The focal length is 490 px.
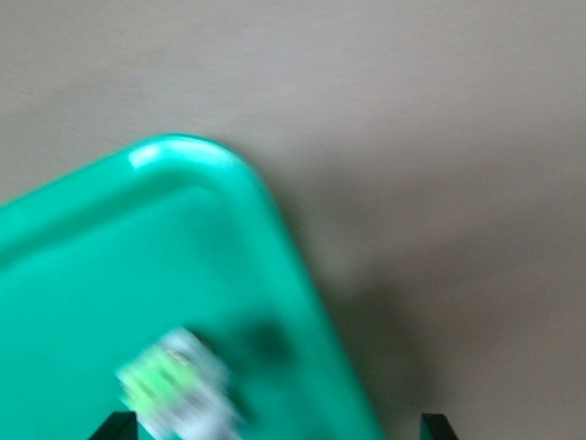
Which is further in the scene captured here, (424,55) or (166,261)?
(166,261)

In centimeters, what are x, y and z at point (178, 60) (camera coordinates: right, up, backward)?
(-5.1, 7.1, -22.0)

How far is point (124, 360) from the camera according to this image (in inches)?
9.91

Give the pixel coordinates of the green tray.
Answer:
[20, 348]

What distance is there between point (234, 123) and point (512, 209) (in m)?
0.14

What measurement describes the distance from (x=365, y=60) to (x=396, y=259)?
0.307ft

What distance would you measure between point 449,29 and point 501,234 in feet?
0.32

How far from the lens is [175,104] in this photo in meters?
0.22

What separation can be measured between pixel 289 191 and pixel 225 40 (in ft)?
0.24

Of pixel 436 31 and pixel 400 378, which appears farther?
pixel 400 378

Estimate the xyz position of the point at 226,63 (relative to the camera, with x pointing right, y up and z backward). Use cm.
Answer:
(-2.9, 6.9, -21.9)

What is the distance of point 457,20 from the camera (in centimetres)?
21.0

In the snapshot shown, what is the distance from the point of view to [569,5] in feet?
0.68

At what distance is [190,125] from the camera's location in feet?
0.74

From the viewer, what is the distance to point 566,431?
9.92 inches

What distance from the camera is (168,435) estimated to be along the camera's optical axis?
26.2cm

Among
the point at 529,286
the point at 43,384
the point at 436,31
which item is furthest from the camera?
the point at 43,384

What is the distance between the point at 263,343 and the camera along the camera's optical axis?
0.808 feet
